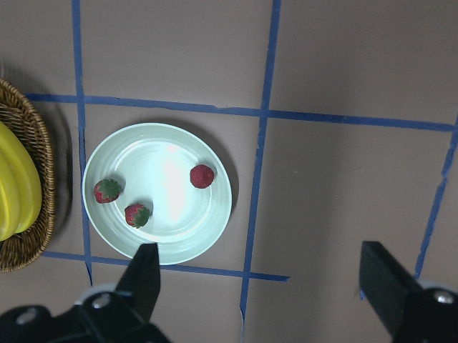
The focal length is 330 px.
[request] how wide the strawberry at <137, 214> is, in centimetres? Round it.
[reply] 3 centimetres
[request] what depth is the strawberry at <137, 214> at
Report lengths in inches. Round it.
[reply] 17 inches
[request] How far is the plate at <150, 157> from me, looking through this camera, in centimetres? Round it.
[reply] 44 centimetres
